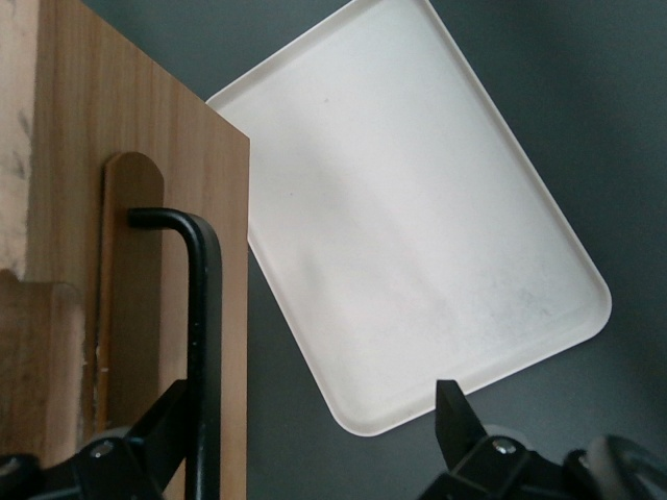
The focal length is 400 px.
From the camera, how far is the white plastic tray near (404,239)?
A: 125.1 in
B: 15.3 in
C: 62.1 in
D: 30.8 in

B

